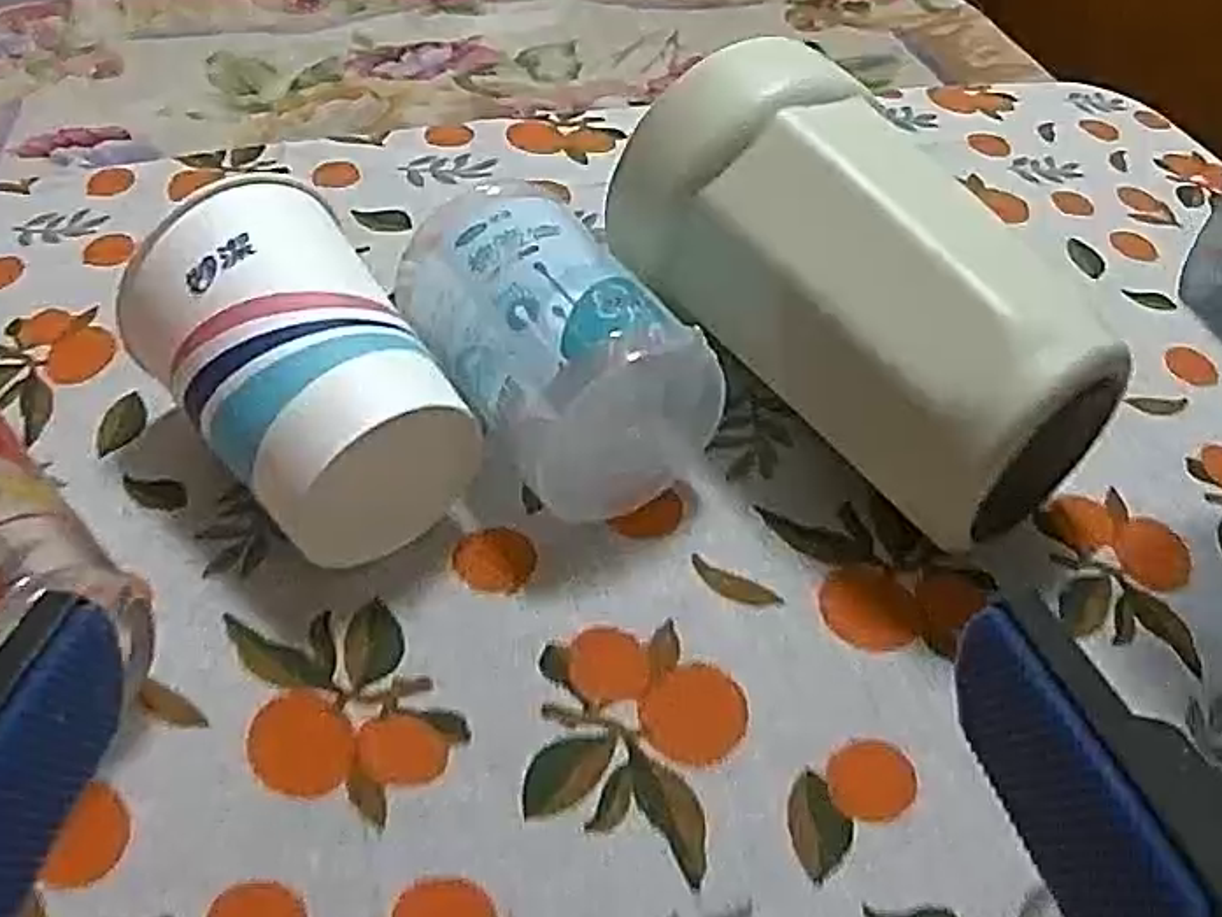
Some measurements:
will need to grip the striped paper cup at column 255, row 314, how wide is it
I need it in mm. It measures about 56 millimetres.
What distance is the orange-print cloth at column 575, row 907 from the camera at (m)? About 0.190 metres.
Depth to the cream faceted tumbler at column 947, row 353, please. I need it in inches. Somewhere near 9.2 inches.
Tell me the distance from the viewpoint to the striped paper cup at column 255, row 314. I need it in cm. Close to 24.9 centimetres.
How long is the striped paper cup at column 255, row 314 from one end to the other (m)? Around 0.105 metres long.
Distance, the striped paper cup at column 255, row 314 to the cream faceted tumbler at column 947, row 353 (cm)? Approximately 16.2 centimetres.
